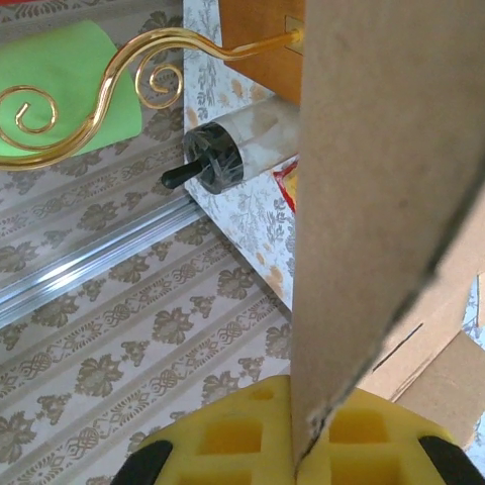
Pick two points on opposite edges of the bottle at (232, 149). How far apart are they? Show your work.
True span ~ 6.0 cm
Edges: (218, 118), (246, 180)
Span in pixels = sqrt((246 - 218)**2 + (180 - 118)**2) = 68 px
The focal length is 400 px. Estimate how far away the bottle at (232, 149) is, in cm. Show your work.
Distance = focal length * true span / span in pixels = 400 * 6.0 / 68 = 35.3 cm
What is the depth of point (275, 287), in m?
0.657
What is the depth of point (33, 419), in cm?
57.3
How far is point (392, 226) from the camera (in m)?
0.046
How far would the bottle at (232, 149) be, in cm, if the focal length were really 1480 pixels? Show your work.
Distance = focal length * true span / span in pixels = 1480 * 6.0 / 68 = 130.6 cm
